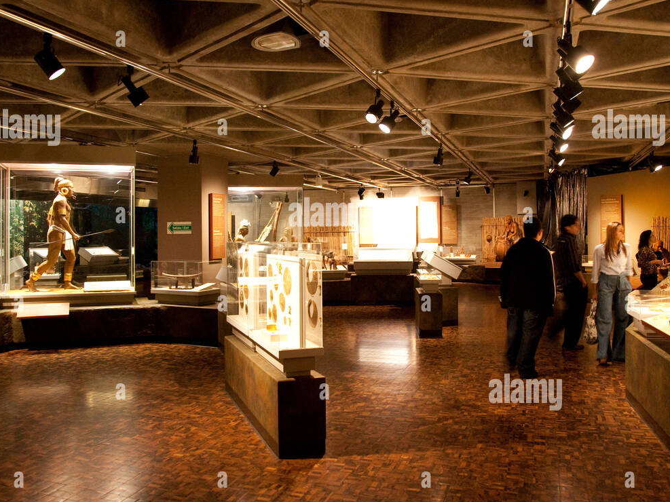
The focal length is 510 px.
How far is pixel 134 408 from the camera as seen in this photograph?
4.87 meters

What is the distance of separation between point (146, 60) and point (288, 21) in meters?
1.42

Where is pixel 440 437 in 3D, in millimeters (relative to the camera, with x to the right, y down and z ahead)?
(834, 1479, 4109)

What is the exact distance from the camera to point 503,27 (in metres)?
4.21

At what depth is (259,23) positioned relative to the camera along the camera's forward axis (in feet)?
13.4

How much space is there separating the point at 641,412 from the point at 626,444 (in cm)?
78

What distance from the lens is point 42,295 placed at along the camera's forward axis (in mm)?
7860

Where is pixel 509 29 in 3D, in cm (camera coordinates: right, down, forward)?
(141, -179, 418)

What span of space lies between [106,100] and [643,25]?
224 inches

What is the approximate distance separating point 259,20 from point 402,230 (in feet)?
46.5

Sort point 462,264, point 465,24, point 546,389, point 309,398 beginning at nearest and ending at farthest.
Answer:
point 309,398 < point 465,24 < point 546,389 < point 462,264

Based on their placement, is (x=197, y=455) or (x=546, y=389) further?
(x=546, y=389)

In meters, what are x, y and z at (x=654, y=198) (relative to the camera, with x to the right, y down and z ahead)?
(7.27, -1.20, 11.83)

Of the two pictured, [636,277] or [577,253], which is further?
[636,277]

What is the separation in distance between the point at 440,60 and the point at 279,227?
6.86m

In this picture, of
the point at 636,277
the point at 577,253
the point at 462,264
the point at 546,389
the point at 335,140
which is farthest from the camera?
the point at 462,264

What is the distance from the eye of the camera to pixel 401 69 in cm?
516

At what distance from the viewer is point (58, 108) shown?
7.45 m

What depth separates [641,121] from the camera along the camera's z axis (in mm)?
8037

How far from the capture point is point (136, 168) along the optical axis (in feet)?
41.2

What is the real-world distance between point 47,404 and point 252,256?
101 inches

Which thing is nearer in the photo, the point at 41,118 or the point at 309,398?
the point at 309,398

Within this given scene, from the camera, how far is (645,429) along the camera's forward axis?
428cm
